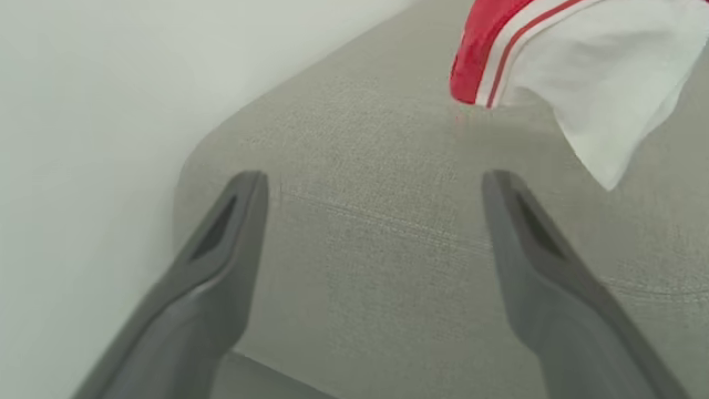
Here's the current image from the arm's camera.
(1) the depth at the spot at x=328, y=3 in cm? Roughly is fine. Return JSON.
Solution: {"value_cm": 75}
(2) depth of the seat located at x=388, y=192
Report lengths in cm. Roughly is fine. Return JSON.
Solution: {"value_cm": 45}
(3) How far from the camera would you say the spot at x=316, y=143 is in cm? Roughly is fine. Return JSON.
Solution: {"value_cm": 51}
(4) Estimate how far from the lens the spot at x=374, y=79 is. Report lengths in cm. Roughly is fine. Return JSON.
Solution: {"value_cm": 60}
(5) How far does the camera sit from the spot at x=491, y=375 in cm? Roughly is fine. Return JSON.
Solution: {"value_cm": 43}
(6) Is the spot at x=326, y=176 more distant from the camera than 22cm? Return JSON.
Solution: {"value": true}
